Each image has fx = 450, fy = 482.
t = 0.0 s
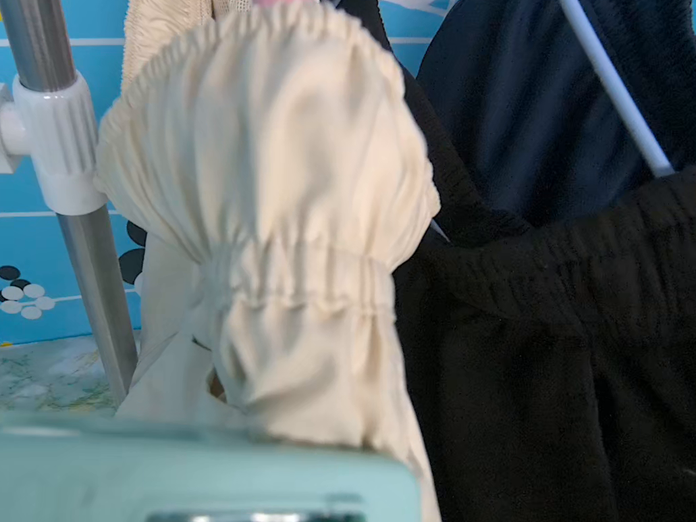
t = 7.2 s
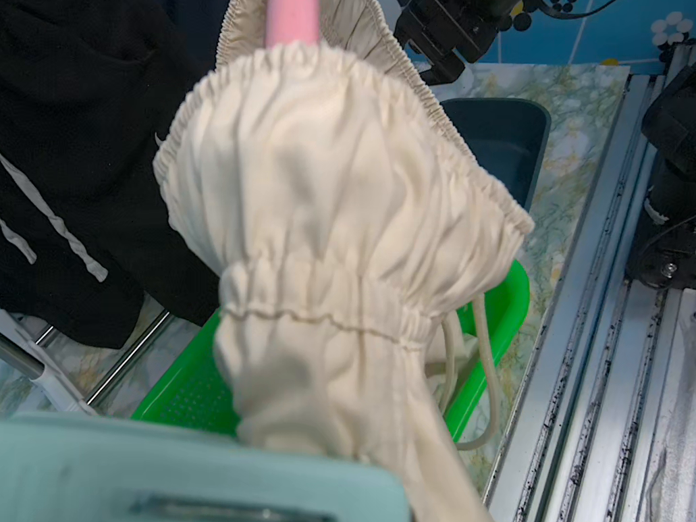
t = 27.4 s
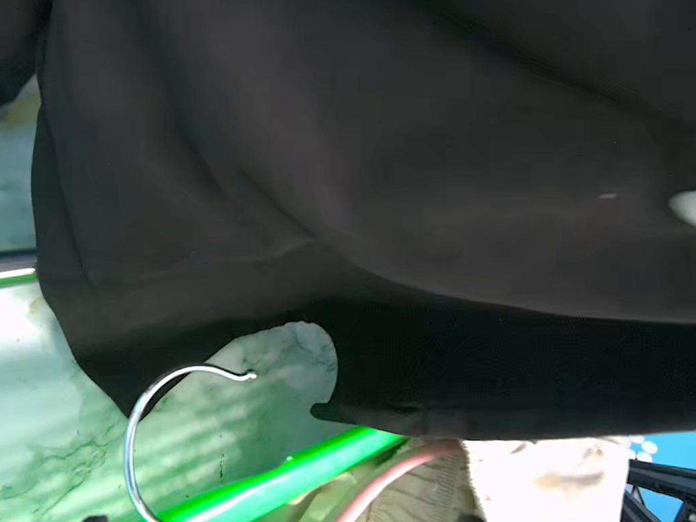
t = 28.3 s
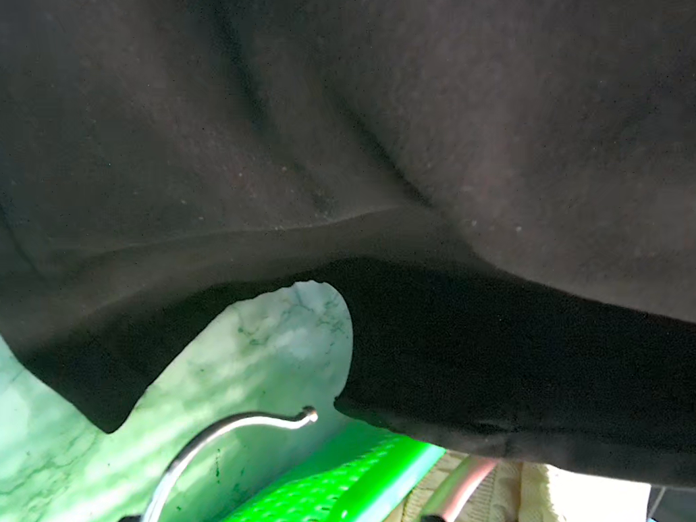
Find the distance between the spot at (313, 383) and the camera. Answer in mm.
about 275 millimetres
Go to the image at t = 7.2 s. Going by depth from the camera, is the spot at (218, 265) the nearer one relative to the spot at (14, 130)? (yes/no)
yes
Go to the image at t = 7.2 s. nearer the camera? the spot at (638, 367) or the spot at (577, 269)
the spot at (638, 367)
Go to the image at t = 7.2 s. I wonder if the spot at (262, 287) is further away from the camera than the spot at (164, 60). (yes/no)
no
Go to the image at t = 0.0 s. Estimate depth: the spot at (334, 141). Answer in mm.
about 73 millimetres
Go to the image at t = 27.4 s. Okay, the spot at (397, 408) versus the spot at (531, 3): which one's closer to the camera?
the spot at (531, 3)
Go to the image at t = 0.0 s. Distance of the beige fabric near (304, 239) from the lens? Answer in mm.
about 70 millimetres
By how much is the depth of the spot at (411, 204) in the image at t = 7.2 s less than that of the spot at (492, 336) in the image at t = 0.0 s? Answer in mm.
109 millimetres
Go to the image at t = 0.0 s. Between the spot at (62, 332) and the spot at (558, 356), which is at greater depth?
the spot at (62, 332)
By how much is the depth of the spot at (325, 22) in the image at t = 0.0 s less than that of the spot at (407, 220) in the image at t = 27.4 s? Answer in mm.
63 millimetres
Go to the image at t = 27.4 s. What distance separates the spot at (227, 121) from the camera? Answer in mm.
about 129 millimetres
